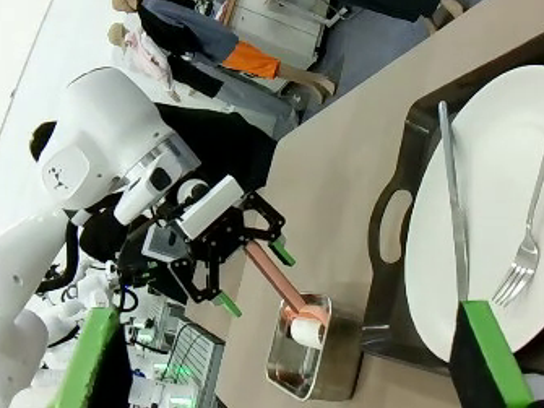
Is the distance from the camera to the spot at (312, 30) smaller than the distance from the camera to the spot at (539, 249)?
nope
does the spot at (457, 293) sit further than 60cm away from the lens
nope
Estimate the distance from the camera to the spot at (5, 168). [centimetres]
453.8
